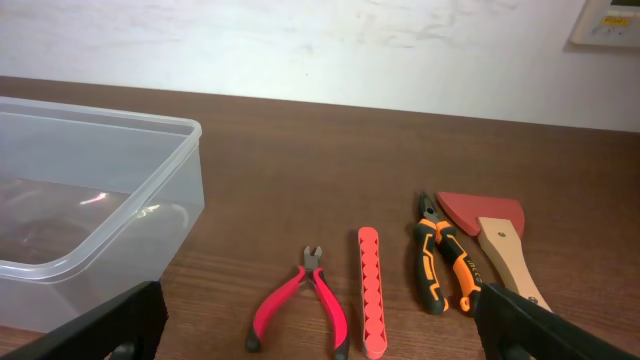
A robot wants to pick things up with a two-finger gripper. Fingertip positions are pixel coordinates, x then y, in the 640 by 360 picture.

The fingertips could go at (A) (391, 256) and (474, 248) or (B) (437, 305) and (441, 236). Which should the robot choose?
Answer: A

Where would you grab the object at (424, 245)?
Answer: [[395, 249], [486, 268]]

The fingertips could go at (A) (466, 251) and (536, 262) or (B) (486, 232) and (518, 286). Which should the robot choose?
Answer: A

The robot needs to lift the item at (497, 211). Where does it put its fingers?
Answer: [[466, 244], [529, 249]]

